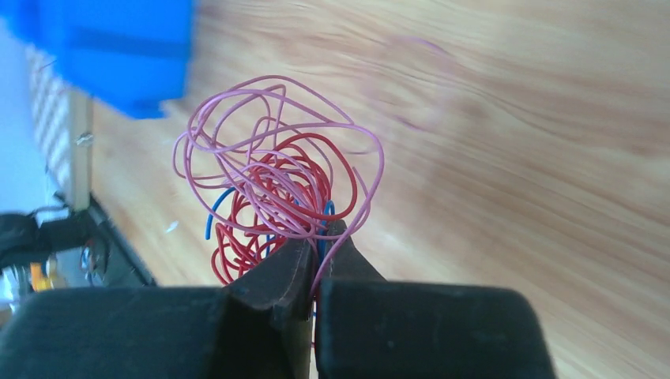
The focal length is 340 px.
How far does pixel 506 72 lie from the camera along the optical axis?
162 mm

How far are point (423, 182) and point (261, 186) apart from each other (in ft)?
0.337

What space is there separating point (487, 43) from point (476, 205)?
3.22 inches

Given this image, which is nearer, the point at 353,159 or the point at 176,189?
the point at 353,159

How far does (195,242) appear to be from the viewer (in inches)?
15.24

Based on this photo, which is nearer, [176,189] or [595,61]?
[595,61]

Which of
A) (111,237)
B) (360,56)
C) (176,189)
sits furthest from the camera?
(111,237)

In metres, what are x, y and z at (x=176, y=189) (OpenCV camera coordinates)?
(-0.183, 0.003, 0.398)

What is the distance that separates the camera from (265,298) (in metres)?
0.068

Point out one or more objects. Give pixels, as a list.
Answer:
- cables (272, 189)

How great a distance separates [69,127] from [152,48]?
368mm

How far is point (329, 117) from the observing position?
0.237m

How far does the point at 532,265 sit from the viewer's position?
0.167m

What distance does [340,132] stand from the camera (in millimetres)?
232

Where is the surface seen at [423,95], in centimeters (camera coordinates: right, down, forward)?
(5.2, -5.2, 19.1)

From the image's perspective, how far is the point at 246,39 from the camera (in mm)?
280

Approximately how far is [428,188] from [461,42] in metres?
0.080

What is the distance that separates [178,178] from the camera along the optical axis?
0.392 meters
